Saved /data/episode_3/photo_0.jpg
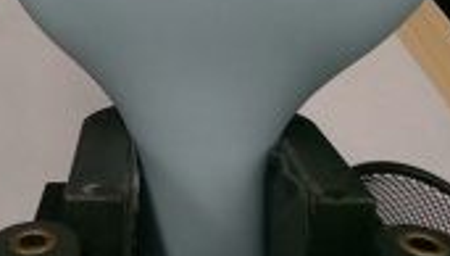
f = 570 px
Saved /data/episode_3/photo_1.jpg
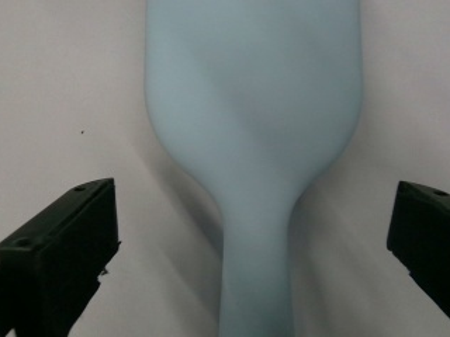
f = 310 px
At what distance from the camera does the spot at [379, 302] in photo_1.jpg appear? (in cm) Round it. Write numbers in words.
twelve centimetres

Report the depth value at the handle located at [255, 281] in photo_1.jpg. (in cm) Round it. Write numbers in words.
nine centimetres

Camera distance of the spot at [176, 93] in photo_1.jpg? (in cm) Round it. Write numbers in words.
ten centimetres

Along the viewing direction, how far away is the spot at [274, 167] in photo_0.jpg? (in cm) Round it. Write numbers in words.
eight centimetres

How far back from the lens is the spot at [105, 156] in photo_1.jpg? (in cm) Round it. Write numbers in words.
thirteen centimetres

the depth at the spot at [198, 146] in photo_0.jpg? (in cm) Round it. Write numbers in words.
eight centimetres

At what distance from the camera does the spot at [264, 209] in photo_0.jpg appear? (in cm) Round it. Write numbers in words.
nine centimetres

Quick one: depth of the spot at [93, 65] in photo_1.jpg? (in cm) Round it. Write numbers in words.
fourteen centimetres

